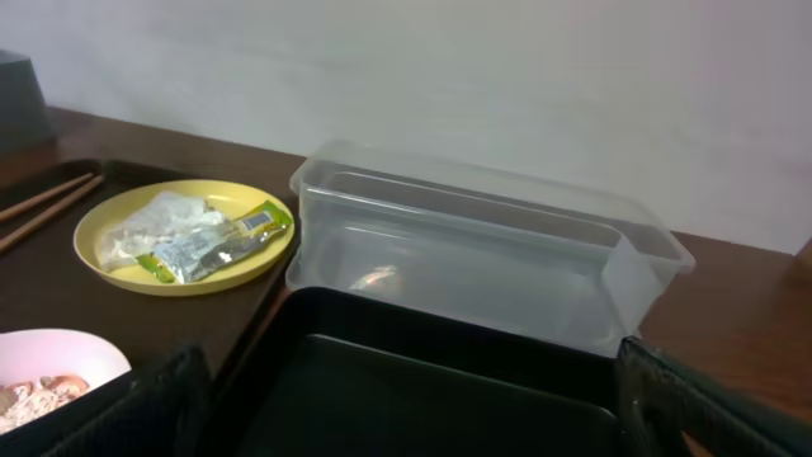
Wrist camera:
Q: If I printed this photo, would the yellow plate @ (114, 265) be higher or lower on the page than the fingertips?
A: Higher.
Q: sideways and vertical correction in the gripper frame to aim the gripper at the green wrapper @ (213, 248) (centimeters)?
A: 16.3 centimeters left, then 9.2 centimeters down.
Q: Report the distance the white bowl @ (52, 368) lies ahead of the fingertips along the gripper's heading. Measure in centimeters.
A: 10.4 centimeters.
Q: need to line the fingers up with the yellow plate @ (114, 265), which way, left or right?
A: Left.
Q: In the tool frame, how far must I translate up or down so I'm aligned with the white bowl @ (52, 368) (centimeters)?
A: 9.8 centimeters down.
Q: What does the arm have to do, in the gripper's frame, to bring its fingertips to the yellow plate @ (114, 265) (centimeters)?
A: 23.7 centimeters left, then 9.6 centimeters down, then 21.7 centimeters forward.
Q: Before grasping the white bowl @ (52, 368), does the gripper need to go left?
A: Yep.
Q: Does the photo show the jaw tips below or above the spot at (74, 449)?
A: Above.
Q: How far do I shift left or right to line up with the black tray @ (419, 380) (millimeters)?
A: 12 millimeters right.
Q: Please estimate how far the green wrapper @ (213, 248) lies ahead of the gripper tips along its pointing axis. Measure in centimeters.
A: 24.0 centimeters.
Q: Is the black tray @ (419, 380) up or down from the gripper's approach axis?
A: Down.
